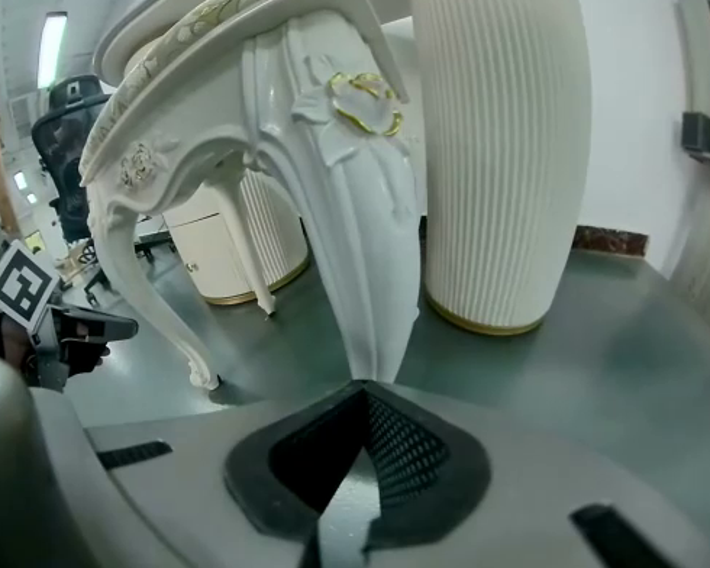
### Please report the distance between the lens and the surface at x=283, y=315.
512 millimeters.

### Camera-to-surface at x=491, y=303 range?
330 millimeters.

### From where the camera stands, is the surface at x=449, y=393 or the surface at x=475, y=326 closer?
The surface at x=449, y=393.

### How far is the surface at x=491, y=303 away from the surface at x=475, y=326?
62 millimeters.

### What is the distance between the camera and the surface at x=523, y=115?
142 millimeters.

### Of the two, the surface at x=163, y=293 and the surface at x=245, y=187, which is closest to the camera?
The surface at x=245, y=187.

